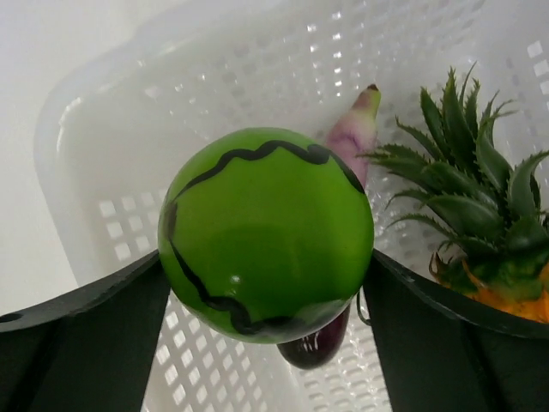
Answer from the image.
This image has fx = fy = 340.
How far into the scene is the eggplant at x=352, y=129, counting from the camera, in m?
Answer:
0.192 m
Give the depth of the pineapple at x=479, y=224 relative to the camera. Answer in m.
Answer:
0.159 m
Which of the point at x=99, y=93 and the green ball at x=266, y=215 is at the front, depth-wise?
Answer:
The green ball at x=266, y=215
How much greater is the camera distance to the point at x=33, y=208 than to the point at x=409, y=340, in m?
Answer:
0.160 m
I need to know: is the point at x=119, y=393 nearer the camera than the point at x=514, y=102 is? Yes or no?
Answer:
Yes
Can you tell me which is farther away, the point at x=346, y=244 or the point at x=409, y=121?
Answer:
The point at x=409, y=121
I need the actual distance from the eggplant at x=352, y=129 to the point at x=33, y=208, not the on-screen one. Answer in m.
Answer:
0.244 m
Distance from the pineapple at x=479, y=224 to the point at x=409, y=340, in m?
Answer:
0.091 m
